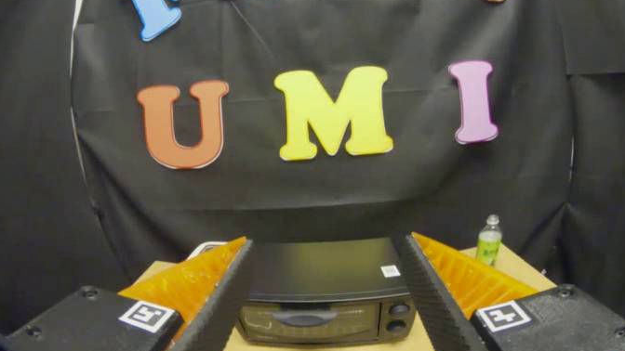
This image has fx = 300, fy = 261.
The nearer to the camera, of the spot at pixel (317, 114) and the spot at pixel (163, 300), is the spot at pixel (163, 300).
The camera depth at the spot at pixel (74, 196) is 83.0 cm.
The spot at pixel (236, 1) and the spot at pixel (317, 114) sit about 51.7 cm from each other.
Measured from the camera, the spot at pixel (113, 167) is 87.9 cm away.
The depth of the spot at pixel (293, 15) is 82.9 cm.
